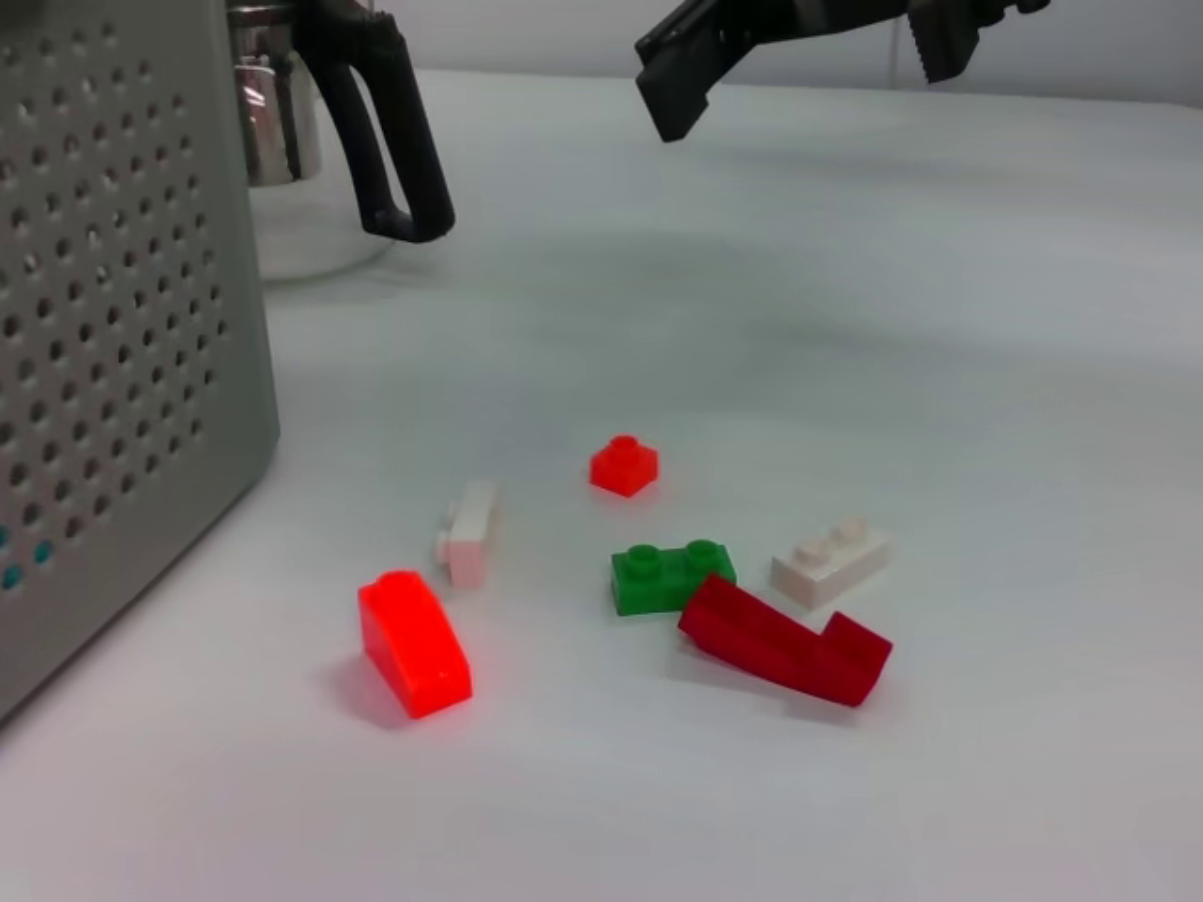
Q: Claim one: the small red block seen at [624, 465] sits left of the black handle seen at [341, 36]. Claim two: the small red block seen at [624, 465] sits right of the black handle seen at [341, 36]. Which claim is false, the first claim or the second claim?
[A] the second claim
[B] the first claim
A: B
Q: In the camera's image, would moving the small red block seen at [624, 465] straight to the left head it toward the black handle seen at [341, 36]?
[A] no
[B] yes
A: B
